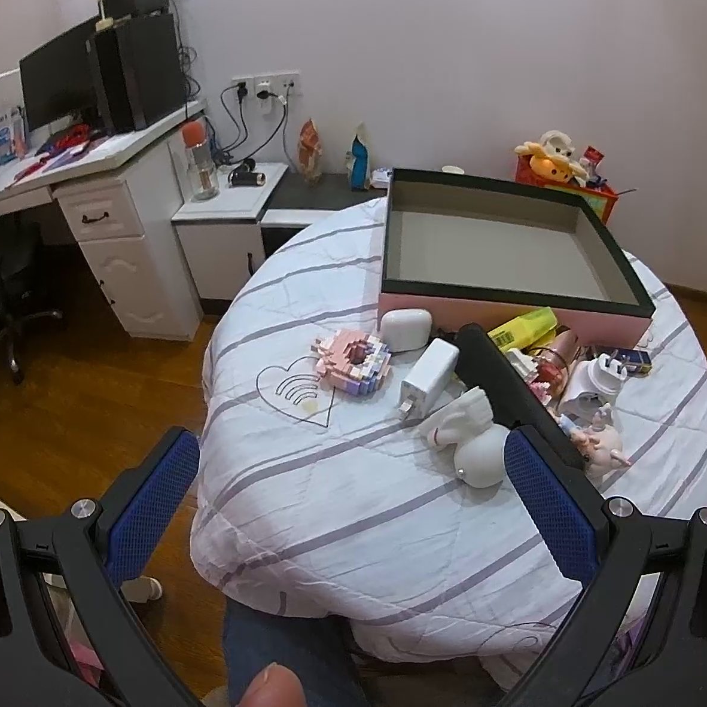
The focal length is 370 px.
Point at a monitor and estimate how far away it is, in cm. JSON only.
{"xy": [73, 93], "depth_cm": 88.4}
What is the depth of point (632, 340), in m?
0.302
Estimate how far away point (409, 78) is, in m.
1.014
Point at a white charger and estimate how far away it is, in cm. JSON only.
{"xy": [432, 373], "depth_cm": 26.2}
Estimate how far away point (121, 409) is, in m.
1.065
